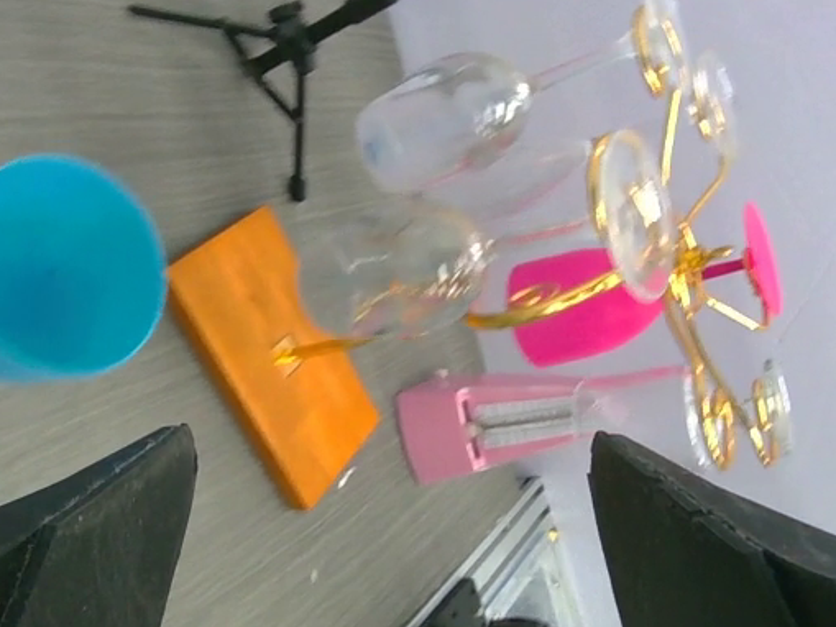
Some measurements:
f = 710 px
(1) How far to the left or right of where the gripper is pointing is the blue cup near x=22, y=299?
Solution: It comes to 17.3 centimeters to the left.
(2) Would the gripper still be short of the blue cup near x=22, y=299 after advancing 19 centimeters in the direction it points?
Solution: No.
